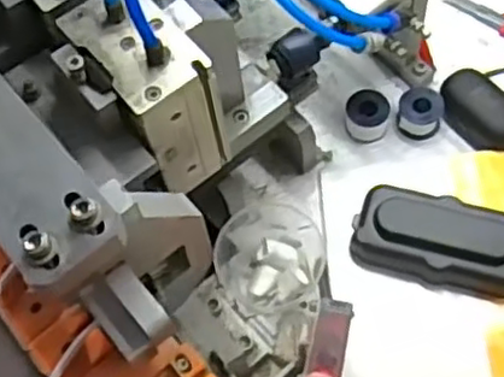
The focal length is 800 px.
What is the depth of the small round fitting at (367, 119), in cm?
54.3
